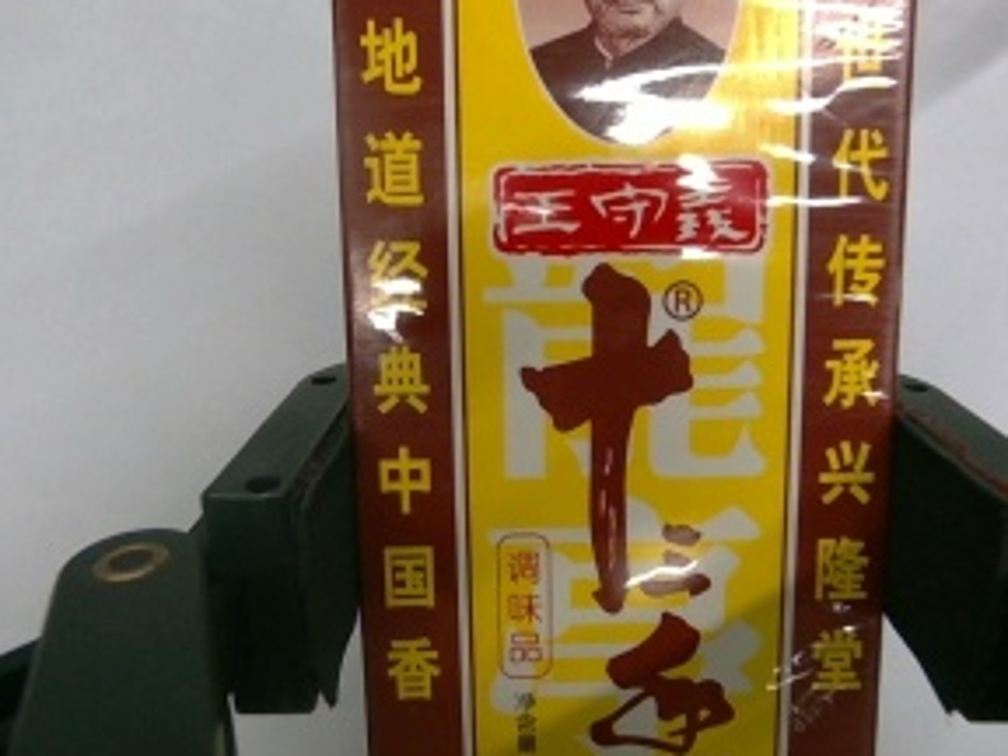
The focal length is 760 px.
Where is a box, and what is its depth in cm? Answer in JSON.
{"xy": [624, 110], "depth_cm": 7.6}
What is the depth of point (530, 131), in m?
0.076
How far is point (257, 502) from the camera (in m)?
0.065
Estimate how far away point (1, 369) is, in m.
0.159
